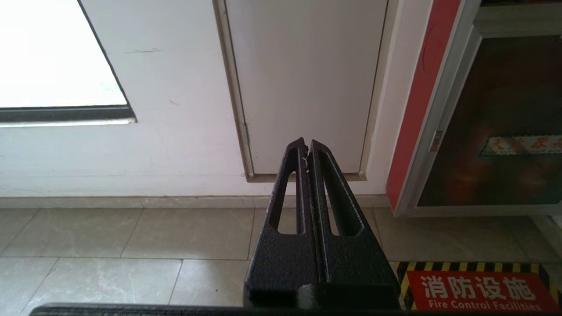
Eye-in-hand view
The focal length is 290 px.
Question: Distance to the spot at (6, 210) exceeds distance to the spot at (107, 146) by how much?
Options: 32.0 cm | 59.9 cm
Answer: 32.0 cm

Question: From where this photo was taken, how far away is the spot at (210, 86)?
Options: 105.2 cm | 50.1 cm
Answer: 105.2 cm

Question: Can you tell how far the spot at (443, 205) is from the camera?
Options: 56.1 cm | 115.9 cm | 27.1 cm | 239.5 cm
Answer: 115.9 cm

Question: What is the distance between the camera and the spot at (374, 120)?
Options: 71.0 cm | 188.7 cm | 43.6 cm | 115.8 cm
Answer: 115.8 cm

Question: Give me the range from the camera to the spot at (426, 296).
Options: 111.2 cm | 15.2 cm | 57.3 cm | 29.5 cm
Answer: 111.2 cm

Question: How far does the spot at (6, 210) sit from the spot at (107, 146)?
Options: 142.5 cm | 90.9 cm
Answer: 90.9 cm

